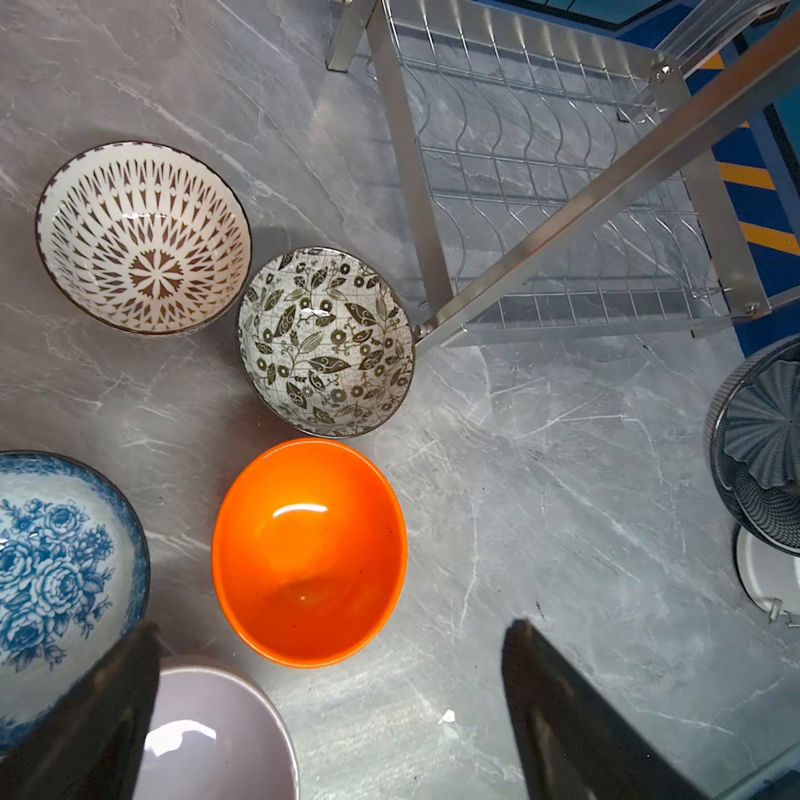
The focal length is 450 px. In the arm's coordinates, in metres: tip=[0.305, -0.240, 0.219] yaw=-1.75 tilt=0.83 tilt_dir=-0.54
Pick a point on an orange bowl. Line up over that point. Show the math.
Orange bowl: at (308, 555)
Where the gripper would land: (229, 585)
Error right in the image ≈ 0.053 m
Error up in the image ≈ 0.012 m
Image right, in the arm's axes = (cos(yaw), sin(yaw)) = (cos(-1.75), sin(-1.75)) = (-0.178, -0.984)
Image up, in the arm's axes = (-sin(yaw), cos(yaw)) = (0.984, -0.178)
Move = error right × image right + error up × image up = 0.053 × (-0.178, -0.984) + 0.012 × (0.984, -0.178) = (0.002, -0.054) m
Goal = tip + move = (0.305, -0.240) + (0.002, -0.054) = (0.307, -0.294) m
Distance to move = √(0.002² + (-0.054)²) = 0.054 m
Lined up already (within 0.02 m)? 0.054 ≥ 0.02, so no
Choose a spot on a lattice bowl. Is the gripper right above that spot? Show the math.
Lattice bowl: at (145, 239)
Where the gripper would land: (229, 585)
Error right in the image ≈ -0.062 m
Error up in the image ≈ 0.197 m
Image right, in the arm's axes = (cos(yaw), sin(yaw)) = (cos(-1.75), sin(-1.75)) = (-0.178, -0.984)
Image up, in the arm's axes = (-sin(yaw), cos(yaw)) = (0.984, -0.178)
Move = error right × image right + error up × image up = -0.062 × (-0.178, -0.984) + 0.197 × (0.984, -0.178) = (0.205, 0.026) m
Goal = tip + move = (0.305, -0.240) + (0.205, 0.026) = (0.510, -0.214) m
Distance to move = √(0.205² + 0.026²) = 0.207 m
Lined up (within 0.02 m)? 0.207 ≥ 0.02, so no
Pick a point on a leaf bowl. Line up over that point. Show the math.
Leaf bowl: at (325, 342)
Where the gripper would land: (229, 585)
Error right in the image ≈ 0.064 m
Error up in the image ≈ 0.149 m
Image right, in the arm's axes = (cos(yaw), sin(yaw)) = (cos(-1.75), sin(-1.75)) = (-0.178, -0.984)
Image up, in the arm's axes = (-sin(yaw), cos(yaw)) = (0.984, -0.178)
Move = error right × image right + error up × image up = 0.064 × (-0.178, -0.984) + 0.149 × (0.984, -0.178) = (0.135, -0.089) m
Goal = tip + move = (0.305, -0.240) + (0.135, -0.089) = (0.440, -0.329) m
Distance to move = √(0.135² + (-0.089)²) = 0.162 m
Lined up already (within 0.02 m)? 0.162 ≥ 0.02, so no
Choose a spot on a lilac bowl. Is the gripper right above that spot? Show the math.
Lilac bowl: at (214, 735)
Where the gripper would land: (229, 585)
Error right in the image ≈ 0.004 m
Error up in the image ≈ -0.080 m
Image right, in the arm's axes = (cos(yaw), sin(yaw)) = (cos(-1.75), sin(-1.75)) = (-0.178, -0.984)
Image up, in the arm's axes = (-sin(yaw), cos(yaw)) = (0.984, -0.178)
Move = error right × image right + error up × image up = 0.004 × (-0.178, -0.984) + (-0.080) × (0.984, -0.178) = (-0.079, 0.010) m
Goal = tip + move = (0.305, -0.240) + (-0.079, 0.010) = (0.226, -0.230) m
Distance to move = √((-0.079)² + 0.010²) = 0.080 m
Lined up (within 0.02 m)? 0.080 ≥ 0.02, so no
